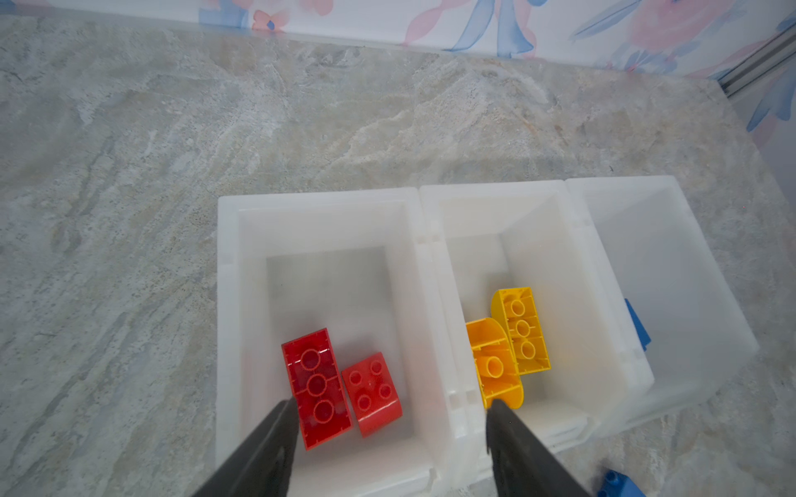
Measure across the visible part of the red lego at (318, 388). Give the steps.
True size ≈ 3.2 cm
Edge pixels: (293, 395), (341, 383)
Apparent size = √((341 − 293)² + (395 − 383)²) = 49 px
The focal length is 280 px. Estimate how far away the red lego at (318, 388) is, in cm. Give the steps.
Distance = focal length × true size / apparent size = 280 × 3.2 / 49 = 18.3 cm
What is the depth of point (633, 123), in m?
0.388
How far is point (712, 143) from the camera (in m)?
0.413
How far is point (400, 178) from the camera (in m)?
0.280
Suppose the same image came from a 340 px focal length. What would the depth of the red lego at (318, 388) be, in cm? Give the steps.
Distance = focal length × true size / apparent size = 340 × 3.2 / 49 = 22.2 cm
